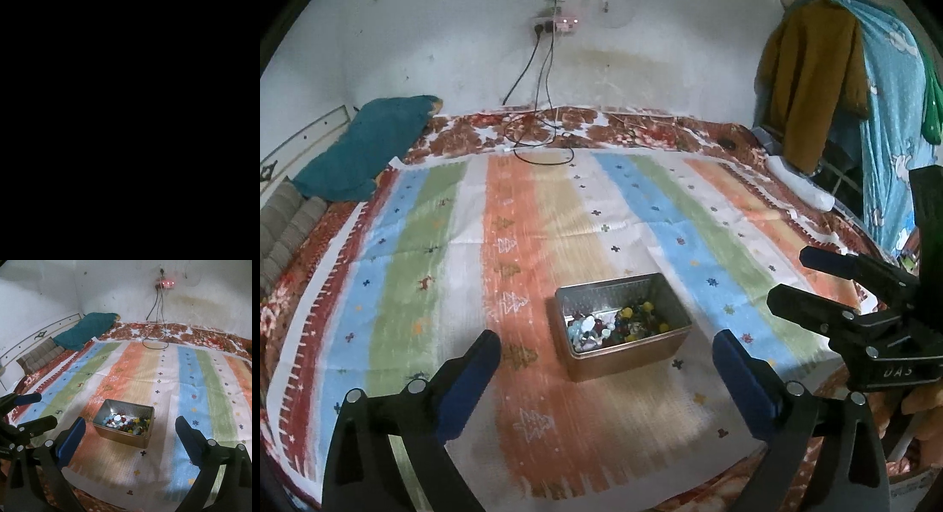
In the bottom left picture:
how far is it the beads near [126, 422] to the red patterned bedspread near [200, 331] Roughly 37.2 in.
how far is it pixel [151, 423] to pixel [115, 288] Roughly 47.9 in.
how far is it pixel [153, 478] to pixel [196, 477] Roughly 4.2 in.
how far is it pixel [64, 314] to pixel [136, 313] Roughly 29.9 in.
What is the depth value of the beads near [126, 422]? The beads near [126, 422] sits about 13.0 in away.
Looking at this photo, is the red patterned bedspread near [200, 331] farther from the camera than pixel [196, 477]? yep
